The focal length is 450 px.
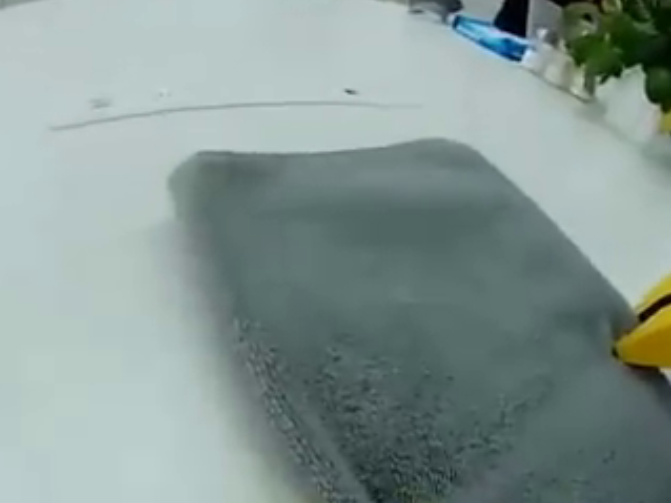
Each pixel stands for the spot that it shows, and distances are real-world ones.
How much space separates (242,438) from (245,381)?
0.022 metres

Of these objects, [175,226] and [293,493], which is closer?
[293,493]

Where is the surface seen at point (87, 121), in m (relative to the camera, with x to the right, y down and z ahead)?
(-0.174, -0.097, 0.271)

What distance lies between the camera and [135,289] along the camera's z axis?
172 mm

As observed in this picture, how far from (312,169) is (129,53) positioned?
0.308m

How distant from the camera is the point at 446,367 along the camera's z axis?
144 millimetres

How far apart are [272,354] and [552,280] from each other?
0.424 feet

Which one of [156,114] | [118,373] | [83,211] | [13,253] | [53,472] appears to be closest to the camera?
[53,472]

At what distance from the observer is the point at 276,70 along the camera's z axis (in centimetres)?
39.1

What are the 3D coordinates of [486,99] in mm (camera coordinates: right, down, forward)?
(169, -180, 476)

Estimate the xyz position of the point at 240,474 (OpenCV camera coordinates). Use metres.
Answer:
(-0.031, 0.068, 0.124)

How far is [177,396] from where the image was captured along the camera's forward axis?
14.1 centimetres

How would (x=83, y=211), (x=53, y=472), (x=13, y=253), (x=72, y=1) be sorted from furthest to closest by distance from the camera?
1. (x=72, y=1)
2. (x=83, y=211)
3. (x=13, y=253)
4. (x=53, y=472)

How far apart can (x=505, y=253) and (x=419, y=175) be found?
0.200 feet

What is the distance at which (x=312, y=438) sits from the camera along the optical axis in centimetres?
12.2

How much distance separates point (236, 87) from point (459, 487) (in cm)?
33.0

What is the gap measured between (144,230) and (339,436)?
136 mm

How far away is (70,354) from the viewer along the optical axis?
0.468 feet

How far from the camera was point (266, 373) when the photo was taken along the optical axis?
5.45 inches

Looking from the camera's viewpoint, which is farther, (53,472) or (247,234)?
(247,234)

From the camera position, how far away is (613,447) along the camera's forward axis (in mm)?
126

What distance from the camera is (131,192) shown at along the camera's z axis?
0.719ft
